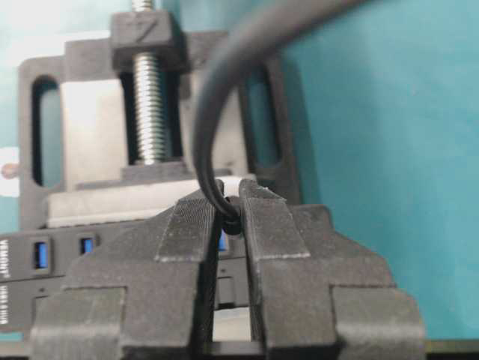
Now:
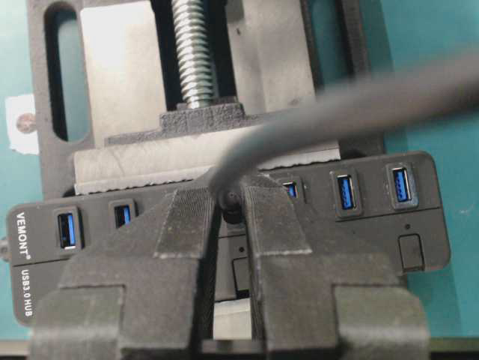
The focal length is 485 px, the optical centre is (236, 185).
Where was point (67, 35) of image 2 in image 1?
[49, 102]
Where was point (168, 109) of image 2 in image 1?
[127, 164]
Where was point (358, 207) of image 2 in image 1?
hidden
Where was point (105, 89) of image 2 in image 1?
[78, 146]
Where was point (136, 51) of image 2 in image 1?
[106, 118]
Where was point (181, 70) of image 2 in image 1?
[139, 134]
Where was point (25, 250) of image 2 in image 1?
[5, 270]
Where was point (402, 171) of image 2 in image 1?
hidden
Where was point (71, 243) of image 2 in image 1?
[42, 266]
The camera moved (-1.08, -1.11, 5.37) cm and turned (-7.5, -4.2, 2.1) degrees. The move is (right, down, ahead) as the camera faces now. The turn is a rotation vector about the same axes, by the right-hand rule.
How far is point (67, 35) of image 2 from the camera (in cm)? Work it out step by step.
In image 1: (49, 102)
Lens distortion: small
With the camera's turn undone = (49, 102) rotated by (7.5, 4.2, -2.1) degrees = (80, 44)
Disparity in x = 80 − 67 = 13 px
Pixels from centre = 80 − 236 = -156 px
Depth = (focal length × move right − pixels from centre × move ahead) / disparity = (485 × (-1.08) − (-156) × 5.37) / 13 = (-523.8 − (-837.72)) / 13 = 313.92 / 13 = 24.1 cm
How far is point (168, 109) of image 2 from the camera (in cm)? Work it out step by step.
In image 1: (127, 164)
Lens distortion: small
With the camera's turn undone = (127, 164) rotated by (7.5, 4.2, -2.1) degrees = (161, 104)
Disparity in x = 161 − 168 = -7 px, too small to triangulate
Depth ≈ 21.2 cm
